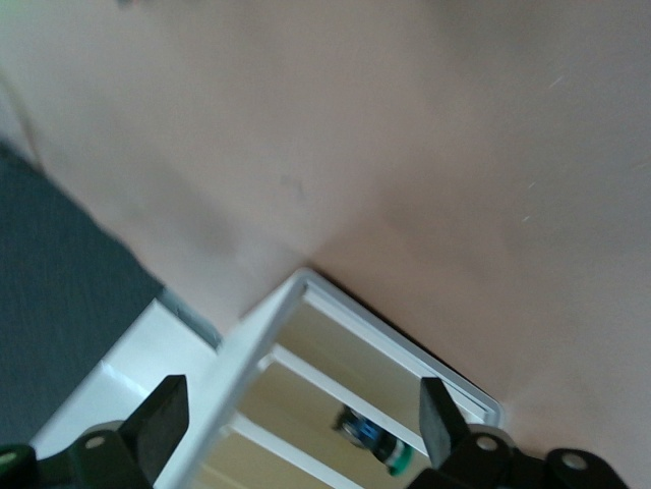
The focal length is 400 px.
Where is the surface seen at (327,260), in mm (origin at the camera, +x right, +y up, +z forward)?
(-2, -11, 385)

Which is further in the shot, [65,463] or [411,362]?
[411,362]

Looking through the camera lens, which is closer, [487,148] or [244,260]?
[487,148]

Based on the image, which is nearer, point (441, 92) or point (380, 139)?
point (441, 92)

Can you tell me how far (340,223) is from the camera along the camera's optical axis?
0.329 metres

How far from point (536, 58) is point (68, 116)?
17.44 inches

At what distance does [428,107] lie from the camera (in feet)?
0.691

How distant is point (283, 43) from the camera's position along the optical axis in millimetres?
222

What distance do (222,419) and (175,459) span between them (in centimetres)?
5.5

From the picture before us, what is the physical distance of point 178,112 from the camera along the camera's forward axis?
1.039 feet

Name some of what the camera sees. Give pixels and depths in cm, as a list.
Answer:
- button [374,443]: 38.9 cm

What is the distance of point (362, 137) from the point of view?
247mm

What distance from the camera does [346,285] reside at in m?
0.408

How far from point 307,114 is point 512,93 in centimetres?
12.3

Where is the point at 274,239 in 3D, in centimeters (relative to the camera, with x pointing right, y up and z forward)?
(-5.6, 0.9, 40.4)

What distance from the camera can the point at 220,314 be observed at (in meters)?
0.711

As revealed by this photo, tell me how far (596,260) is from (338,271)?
0.220m

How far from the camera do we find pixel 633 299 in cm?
24.2
